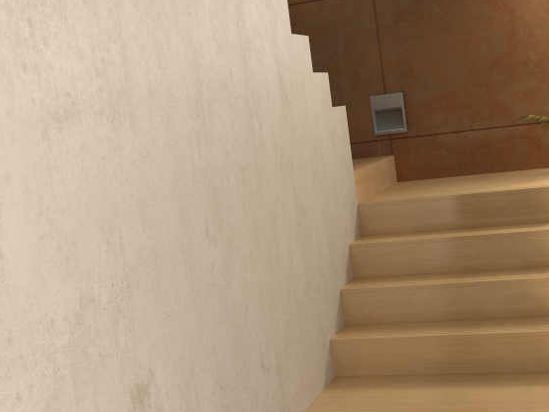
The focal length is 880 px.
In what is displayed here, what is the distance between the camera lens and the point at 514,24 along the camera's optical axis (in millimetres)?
5327

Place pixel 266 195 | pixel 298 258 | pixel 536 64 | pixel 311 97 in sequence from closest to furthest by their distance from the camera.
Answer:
pixel 266 195, pixel 298 258, pixel 311 97, pixel 536 64

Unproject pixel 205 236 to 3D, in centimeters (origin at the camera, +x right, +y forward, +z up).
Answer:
(-23, 302, -10)

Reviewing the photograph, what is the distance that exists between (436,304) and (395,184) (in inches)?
58.7

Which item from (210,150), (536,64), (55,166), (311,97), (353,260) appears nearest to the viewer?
(55,166)

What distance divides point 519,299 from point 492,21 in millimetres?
2061

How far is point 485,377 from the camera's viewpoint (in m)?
3.87

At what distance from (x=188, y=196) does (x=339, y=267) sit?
1631 millimetres

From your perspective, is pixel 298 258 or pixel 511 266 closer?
pixel 298 258

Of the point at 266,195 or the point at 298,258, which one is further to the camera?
the point at 298,258

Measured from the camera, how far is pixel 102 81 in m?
2.48

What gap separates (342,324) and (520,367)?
90 cm

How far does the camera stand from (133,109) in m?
2.63

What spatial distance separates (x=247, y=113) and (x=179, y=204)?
0.72m

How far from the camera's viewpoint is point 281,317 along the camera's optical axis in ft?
11.9

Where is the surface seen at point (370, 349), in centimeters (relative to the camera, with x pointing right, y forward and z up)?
(44, 410, -66)

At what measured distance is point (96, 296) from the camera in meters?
2.38

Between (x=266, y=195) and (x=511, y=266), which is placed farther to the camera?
(x=511, y=266)

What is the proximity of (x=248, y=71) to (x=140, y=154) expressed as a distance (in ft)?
3.20

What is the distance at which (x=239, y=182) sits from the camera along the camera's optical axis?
3.32m

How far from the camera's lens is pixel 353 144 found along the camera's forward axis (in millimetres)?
5798

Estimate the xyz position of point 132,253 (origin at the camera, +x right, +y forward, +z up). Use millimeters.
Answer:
(-408, 2564, -134)

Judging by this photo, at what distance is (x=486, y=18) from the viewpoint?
17.7 ft
